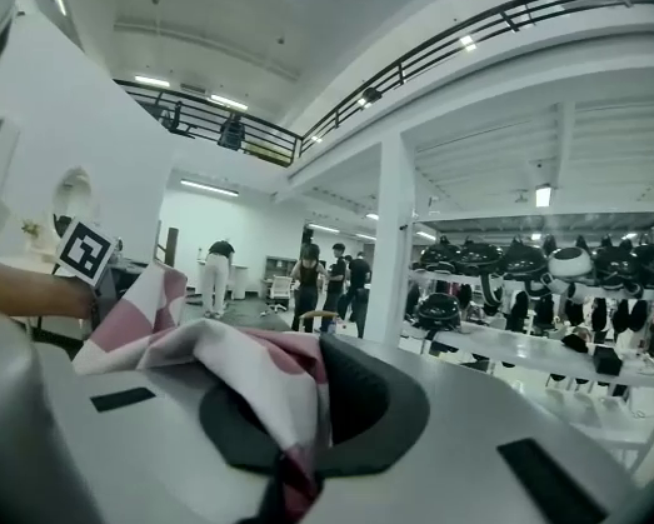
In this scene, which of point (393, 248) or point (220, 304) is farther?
point (220, 304)

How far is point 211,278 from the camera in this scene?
2.74m

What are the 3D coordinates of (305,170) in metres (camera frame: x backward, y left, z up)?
(-2.849, 0.344, 1.478)

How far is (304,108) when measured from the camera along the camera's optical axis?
3.87 meters

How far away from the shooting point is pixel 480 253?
1.05 metres

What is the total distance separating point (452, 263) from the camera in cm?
118.3

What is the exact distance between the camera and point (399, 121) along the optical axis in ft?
4.53

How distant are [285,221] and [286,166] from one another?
150.4 cm

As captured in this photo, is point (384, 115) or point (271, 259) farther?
point (271, 259)

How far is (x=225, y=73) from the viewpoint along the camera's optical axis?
339.4cm

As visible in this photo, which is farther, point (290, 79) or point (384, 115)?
point (290, 79)

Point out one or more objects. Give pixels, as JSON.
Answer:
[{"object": "cloth", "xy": [263, 387]}]

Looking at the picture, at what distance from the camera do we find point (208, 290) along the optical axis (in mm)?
2745

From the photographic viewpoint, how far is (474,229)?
142.1 centimetres

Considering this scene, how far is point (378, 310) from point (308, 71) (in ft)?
17.36

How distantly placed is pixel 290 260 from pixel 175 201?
307.3 centimetres

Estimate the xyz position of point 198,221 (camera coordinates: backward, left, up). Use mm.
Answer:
(-3547, 2776, 808)

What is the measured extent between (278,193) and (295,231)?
116.8 cm
